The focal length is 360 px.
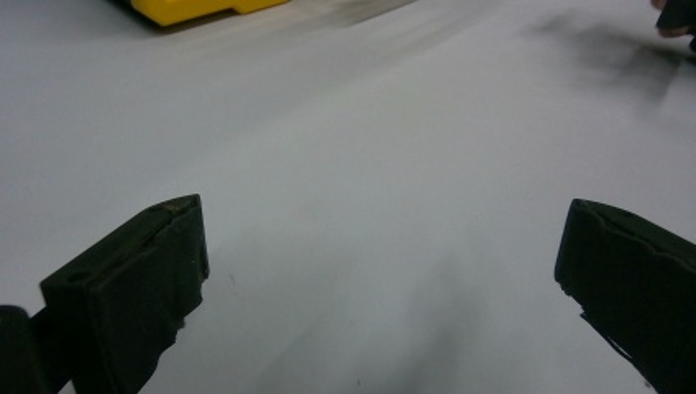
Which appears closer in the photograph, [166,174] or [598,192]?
[166,174]

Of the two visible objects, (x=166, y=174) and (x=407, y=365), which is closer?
(x=407, y=365)

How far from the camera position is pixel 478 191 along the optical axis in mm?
192

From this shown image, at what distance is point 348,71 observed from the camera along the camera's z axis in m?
0.255

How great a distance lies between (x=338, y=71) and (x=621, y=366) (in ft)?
0.737

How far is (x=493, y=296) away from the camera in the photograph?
0.153 metres

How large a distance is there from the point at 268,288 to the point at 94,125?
0.135 m

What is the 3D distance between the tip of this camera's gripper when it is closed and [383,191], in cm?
7.1

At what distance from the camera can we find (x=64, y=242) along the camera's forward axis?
143 mm

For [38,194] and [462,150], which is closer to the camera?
[38,194]

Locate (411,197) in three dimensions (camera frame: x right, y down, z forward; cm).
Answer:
(3.2, 0.0, 18.3)

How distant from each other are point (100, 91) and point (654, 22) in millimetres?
546

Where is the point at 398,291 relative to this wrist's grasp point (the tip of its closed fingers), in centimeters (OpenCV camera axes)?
(1.1, 3.2, 3.5)

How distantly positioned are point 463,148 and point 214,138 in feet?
0.473

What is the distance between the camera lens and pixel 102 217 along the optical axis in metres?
0.153

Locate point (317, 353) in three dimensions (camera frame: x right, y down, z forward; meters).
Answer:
(-0.011, 0.056, 0.128)

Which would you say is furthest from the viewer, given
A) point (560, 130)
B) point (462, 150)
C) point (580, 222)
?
point (560, 130)

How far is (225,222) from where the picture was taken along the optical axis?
15.9 cm

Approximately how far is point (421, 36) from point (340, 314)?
0.257 metres

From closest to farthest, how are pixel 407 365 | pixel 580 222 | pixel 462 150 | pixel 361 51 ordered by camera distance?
1. pixel 580 222
2. pixel 407 365
3. pixel 462 150
4. pixel 361 51

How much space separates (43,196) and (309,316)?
130 mm

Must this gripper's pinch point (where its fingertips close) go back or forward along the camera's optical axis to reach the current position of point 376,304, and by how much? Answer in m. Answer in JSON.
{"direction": "forward", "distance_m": 0.030}

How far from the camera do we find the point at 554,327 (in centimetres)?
14.7

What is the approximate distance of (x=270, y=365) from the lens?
124 millimetres

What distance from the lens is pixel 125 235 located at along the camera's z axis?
0.067 m

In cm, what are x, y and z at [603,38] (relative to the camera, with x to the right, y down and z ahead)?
(25.5, -15.9, 35.4)

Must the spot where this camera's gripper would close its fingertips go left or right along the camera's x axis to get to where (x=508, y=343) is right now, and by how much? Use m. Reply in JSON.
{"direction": "right", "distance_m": 0.053}
